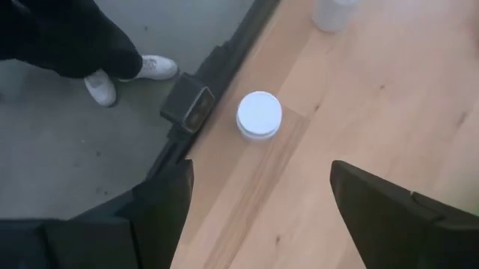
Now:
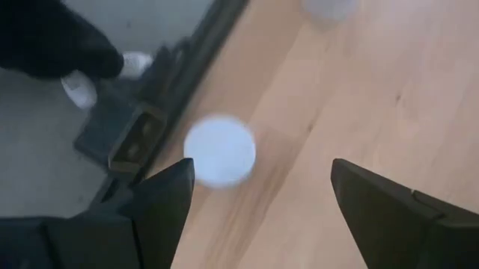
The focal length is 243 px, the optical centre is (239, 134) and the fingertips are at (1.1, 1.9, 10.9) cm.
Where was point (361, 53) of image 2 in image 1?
[356, 55]
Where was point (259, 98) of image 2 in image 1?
[280, 85]
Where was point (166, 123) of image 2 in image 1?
[213, 103]
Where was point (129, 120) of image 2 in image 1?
[198, 93]
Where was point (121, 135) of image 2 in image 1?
[192, 104]
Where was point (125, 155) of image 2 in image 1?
[190, 120]
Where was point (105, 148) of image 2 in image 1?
[180, 113]
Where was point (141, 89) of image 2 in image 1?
[202, 74]
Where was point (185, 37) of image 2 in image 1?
[225, 41]
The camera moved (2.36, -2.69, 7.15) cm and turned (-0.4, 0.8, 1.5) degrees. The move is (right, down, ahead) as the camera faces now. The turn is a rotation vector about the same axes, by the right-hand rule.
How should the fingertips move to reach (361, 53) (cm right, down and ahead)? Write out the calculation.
In image 1: (356, 55)
Lens distortion: small
With the camera's turn undone = (356, 55) rotated by (0.4, -0.8, -1.5) degrees = (350, 51)
Parallax in x = 350 - 361 = -11 px
Pixels from centre = 350 - 239 = 111 px
Depth = (focal length · move right - pixels from centre · move ahead) / parallax = (243 · 2.36 - 111 · 7.15) / (-11) = (573.48 - 793.65) / (-11) = -220.17 / (-11) = 20.0 cm
Right of the camera ≈ 10.2 cm
Down from the camera ≈ -6.8 cm
From the fingertips = (right, down, depth) - fingertips = (10.2, -6.8, 20.0) - (1.1, 1.9, 10.9) = (9.1, -8.7, 9.1) cm
If I closed now, would that point be between the fingertips? no
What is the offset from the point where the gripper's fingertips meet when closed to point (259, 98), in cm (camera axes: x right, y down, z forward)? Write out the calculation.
In image 1: (280, 85)
Lens distortion: small, but the parallax is too slight for a reliable depth
Estimated depth ≈ 19.7 cm
Right of the camera = (x - centre x) · depth / focal length = (259 - 239) · 19.7 / 243 = 1.6 cm
Down from the camera = (y - centre y) · depth / focal length = (98 - 134) · 19.7 / 243 = -2.9 cm
From the fingertips = (right, down, depth) - fingertips = (1.6, -2.9, 19.7) - (1.1, 1.9, 10.9) = (0.5, -4.8, 8.8) cm
If I closed now, would that point be between the fingertips? no
